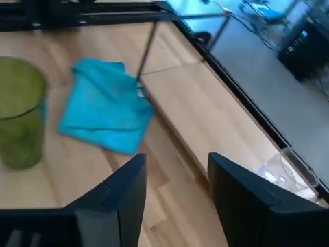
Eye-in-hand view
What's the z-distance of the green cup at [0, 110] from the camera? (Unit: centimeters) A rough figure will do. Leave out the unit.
28
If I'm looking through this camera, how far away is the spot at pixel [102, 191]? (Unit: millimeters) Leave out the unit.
66
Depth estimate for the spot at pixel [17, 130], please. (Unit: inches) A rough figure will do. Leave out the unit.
10
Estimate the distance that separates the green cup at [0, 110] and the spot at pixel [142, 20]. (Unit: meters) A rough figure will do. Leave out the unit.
0.53
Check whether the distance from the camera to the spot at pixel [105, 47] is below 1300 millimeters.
Yes.
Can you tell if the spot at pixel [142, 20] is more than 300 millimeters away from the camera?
Yes.
